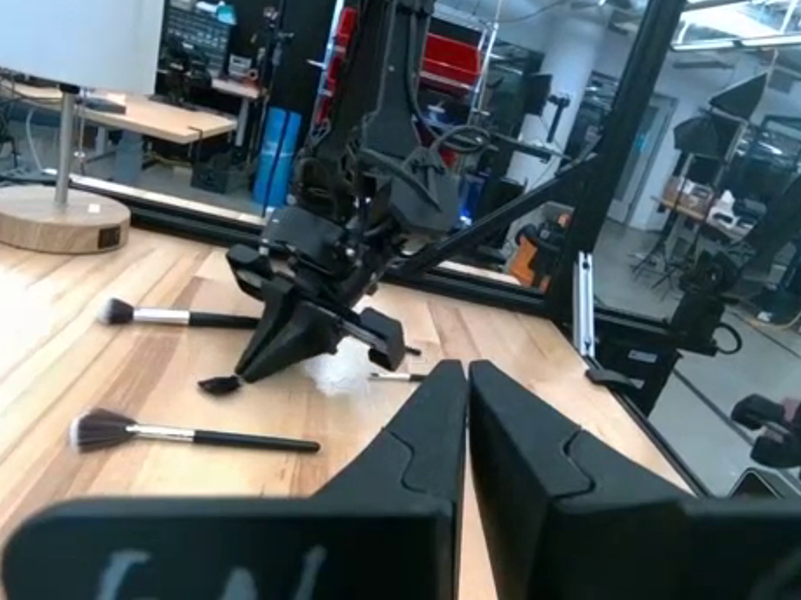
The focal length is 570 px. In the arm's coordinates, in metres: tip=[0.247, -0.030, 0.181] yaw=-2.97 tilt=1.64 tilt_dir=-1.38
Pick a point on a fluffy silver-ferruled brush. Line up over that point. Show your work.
Fluffy silver-ferruled brush: pixel (185, 435)
Where the gripper would land: below the picture
Gap right in the picture ≈ -0.114 m
Gap up in the picture ≈ 0.227 m
Picture right, in the arm's axes = (cos(yaw), sin(yaw)) = (cos(-2.97), sin(-2.97)) = (-0.985, -0.171)
Picture up, in the arm's axes = (-sin(yaw), cos(yaw)) = (0.171, -0.985)
Move = gap right × picture right + gap up × picture up = -0.114 × (-0.985, -0.171) + 0.227 × (0.171, -0.985) = (0.151, -0.204) m
Target = tip + move = (0.247, -0.030) + (0.151, -0.204) = (0.398, -0.234) m
Length of the move = √(0.151² + (-0.204)²) = 0.254 m
Lined up to begin with (within 0.02 m)? 0.254 ≥ 0.02, so no
